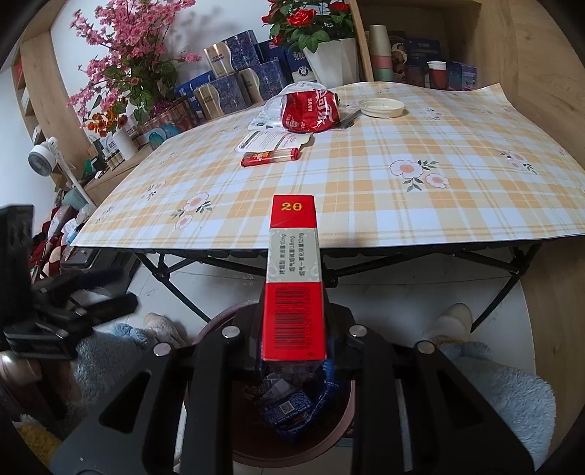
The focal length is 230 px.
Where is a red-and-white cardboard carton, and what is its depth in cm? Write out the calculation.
Pixel: (294, 277)
Endpoints: (264, 288), (323, 288)
Span in the image = 323 - 264 = 59 px
Physical span ≈ 2.4 cm
Distance = focal length × physical span / span in the image = 230 × 2.4 / 59 = 9.4 cm
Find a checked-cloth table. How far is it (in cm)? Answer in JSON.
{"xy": [365, 204], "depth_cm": 20.0}
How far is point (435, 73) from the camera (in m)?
0.455
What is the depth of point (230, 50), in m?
0.645
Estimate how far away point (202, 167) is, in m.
0.372
